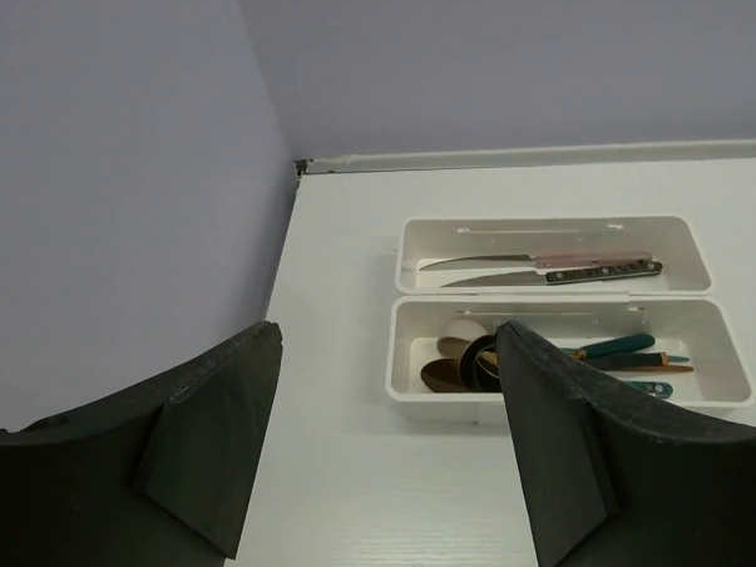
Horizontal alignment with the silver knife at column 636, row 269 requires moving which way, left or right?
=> Right.
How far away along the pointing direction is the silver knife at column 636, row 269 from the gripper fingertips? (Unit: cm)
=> 22.8 centimetres.
